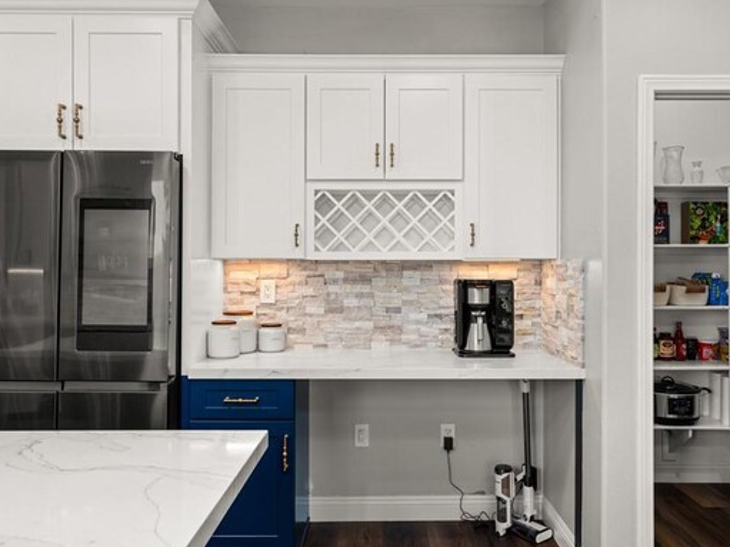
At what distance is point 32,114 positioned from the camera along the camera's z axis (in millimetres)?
2620

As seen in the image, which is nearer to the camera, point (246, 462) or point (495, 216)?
point (246, 462)

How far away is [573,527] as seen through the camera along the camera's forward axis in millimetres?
2597

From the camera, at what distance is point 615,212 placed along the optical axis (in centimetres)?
229

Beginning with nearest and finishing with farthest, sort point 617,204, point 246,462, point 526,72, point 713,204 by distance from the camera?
point 246,462
point 617,204
point 526,72
point 713,204

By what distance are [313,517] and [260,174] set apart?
1.84 m

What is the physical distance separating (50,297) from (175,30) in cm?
126

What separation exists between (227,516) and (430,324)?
4.60 ft

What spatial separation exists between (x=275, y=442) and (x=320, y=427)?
0.67 metres

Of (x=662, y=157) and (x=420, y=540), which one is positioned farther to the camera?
(x=662, y=157)

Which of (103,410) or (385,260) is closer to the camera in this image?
(103,410)

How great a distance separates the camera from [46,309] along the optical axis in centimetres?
245

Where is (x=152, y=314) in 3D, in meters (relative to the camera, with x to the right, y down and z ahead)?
(-0.89, 0.17, 2.45)

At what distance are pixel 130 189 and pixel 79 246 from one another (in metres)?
0.32

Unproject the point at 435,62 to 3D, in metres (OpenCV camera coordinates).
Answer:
(0.34, -1.04, 2.86)

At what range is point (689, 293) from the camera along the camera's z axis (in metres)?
3.59

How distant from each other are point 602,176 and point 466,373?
39.5 inches

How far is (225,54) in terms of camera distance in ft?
9.49

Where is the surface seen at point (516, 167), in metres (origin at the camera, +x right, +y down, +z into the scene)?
(0.75, -0.52, 2.87)

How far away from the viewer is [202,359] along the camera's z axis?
2.71 m

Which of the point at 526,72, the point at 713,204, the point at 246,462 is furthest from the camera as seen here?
the point at 713,204

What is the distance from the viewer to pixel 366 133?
288 centimetres

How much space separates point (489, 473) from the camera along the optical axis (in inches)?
124
